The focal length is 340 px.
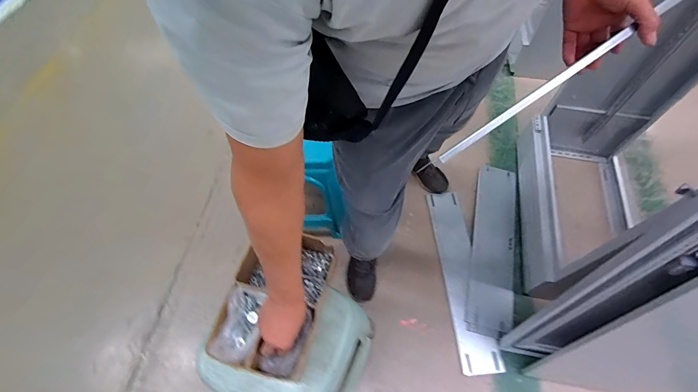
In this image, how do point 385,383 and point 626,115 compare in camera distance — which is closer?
point 385,383

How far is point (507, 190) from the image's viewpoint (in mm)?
1423

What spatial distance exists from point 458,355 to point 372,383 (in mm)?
293

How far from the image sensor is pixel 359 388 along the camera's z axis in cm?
108.8

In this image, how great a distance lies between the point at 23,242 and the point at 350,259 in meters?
1.313

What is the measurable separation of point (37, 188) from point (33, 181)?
0.152 ft

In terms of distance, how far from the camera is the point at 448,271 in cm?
125.5

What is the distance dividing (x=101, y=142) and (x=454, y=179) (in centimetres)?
159.8

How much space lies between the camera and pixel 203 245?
1307 mm

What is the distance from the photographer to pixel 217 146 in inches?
59.90

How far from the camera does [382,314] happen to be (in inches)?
46.71

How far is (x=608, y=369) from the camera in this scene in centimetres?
105.4

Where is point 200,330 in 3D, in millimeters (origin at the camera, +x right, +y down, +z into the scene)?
(-506, 459, 1174)

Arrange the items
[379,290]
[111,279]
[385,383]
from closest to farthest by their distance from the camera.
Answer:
1. [385,383]
2. [379,290]
3. [111,279]

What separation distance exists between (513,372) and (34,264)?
188.9 cm

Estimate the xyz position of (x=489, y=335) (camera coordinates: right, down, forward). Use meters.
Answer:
(0.464, 0.461, 1.135)

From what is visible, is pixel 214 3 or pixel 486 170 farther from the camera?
pixel 486 170

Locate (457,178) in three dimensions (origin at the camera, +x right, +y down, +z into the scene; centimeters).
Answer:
(45.3, -7.2, 143.5)

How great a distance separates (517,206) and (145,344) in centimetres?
143.4

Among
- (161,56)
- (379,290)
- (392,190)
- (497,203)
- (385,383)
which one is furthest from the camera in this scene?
(161,56)

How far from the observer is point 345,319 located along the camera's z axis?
75.4cm

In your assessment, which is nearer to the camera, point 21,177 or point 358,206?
point 358,206

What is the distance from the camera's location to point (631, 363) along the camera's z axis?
1035 mm
